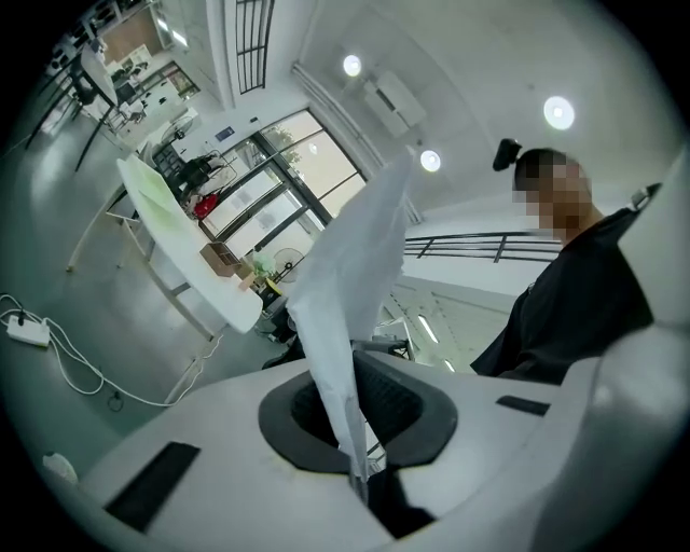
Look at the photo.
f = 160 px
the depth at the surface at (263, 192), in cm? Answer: 349.9
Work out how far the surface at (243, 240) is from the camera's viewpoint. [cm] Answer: 345.8
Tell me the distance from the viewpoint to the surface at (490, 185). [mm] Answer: 2734
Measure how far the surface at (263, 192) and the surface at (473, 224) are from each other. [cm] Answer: 482.0
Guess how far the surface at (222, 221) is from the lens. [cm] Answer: 319.3
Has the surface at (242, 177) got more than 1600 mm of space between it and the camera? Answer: yes
